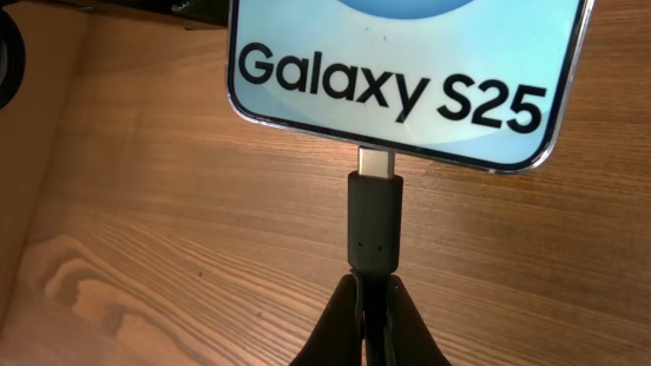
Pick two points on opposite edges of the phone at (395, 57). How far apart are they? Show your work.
Physical size ≈ 7.1 cm
Edges: (229, 57), (578, 57)
Size in pixels = 578 − 229 = 349 px
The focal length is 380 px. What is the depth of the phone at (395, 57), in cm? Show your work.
Distance from the camera = focal length × physical size ÷ size in pixels = 380 × 7.1 ÷ 349 = 7.7 cm
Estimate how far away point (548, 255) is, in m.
0.28
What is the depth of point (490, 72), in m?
0.07
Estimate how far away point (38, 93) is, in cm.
68.5
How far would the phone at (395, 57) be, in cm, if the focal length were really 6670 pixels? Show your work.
Distance from the camera = focal length × physical size ÷ size in pixels = 6670 × 7.1 ÷ 349 = 135.7 cm
